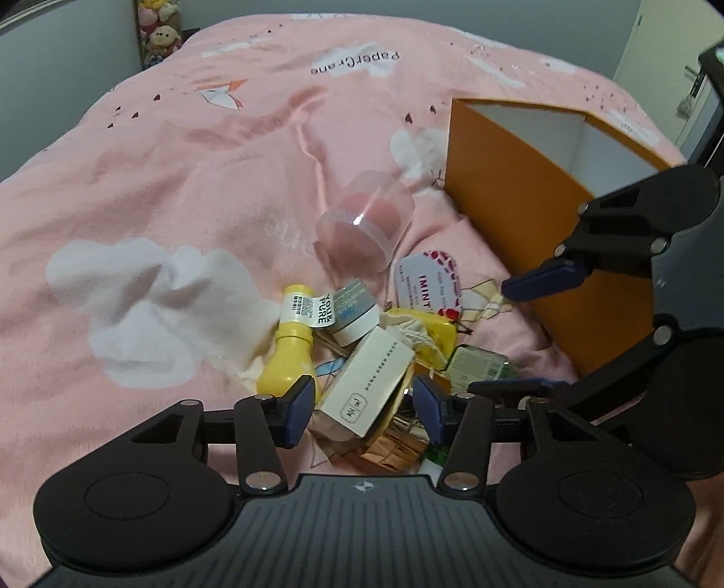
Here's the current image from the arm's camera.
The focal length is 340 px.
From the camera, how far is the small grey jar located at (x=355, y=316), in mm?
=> It's about 226 mm away.
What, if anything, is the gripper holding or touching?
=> The gripper does not appear to be holding anything, although its fingers are close to a pile of small items.
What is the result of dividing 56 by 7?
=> Dividing 56 by 7 gives 8.
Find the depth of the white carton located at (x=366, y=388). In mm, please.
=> Somewhere near 175 mm.
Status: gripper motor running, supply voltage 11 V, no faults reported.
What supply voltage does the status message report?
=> 11 V
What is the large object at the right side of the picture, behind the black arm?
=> It is an open, orange-brown box with a pale interior.
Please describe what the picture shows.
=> A black robotic gripper is positioned over a pile of small assorted items on a pink patterned bedspread, with an open box to the right.
